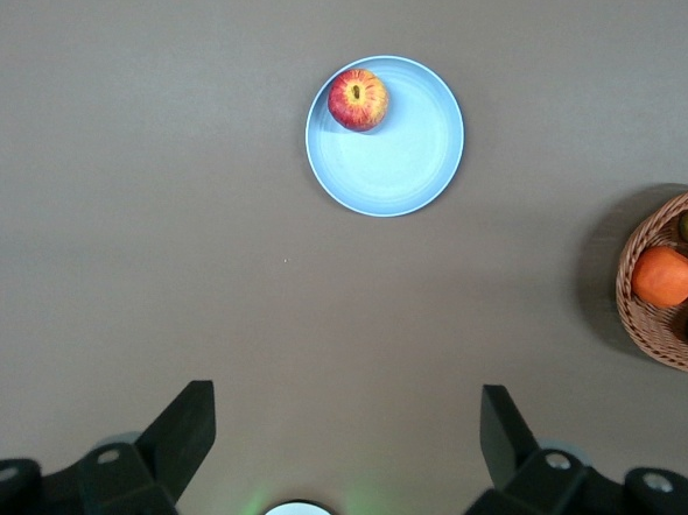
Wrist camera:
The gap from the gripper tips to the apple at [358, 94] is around 42.9 centimeters.
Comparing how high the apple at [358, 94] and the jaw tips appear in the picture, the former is higher.
